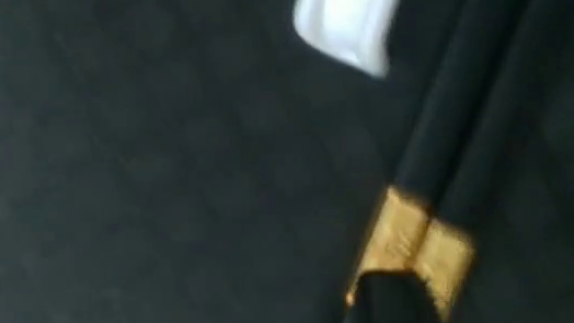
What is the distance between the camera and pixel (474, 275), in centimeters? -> 17.6 cm.
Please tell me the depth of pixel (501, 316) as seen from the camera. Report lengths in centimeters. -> 17.7 cm.
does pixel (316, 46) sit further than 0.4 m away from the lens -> No.
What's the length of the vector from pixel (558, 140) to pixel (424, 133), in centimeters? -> 2.2 cm.
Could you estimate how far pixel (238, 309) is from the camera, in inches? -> 6.9 in.
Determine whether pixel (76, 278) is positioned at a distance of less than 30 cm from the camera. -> Yes.
